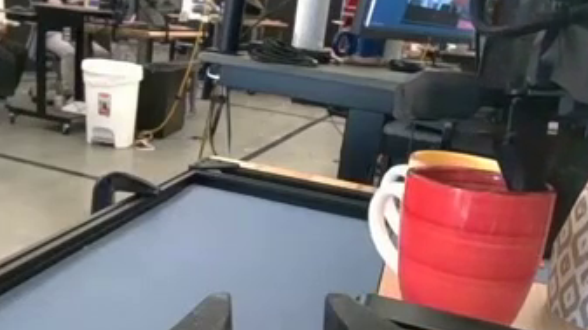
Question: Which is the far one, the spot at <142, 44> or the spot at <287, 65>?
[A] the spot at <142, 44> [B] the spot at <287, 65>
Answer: [A]

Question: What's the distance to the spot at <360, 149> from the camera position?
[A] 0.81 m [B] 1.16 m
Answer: [B]

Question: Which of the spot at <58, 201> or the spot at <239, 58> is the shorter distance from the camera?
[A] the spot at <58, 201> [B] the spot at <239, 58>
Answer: [B]

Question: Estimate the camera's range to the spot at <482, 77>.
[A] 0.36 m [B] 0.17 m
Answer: [A]

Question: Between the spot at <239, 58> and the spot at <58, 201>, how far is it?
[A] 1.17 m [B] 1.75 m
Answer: [B]

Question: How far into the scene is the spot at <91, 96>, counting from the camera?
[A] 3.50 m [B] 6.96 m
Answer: [A]

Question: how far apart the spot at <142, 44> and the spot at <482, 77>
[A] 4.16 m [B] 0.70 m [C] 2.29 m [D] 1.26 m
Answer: [A]

